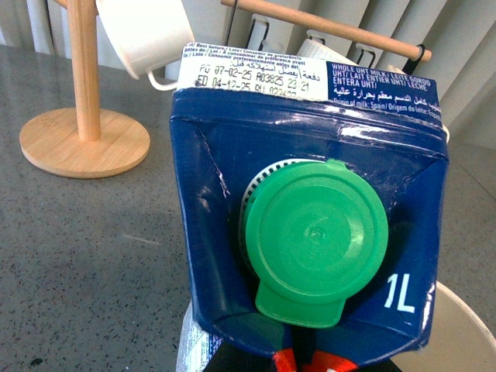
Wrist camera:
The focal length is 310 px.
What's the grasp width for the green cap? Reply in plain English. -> About 31 millimetres.
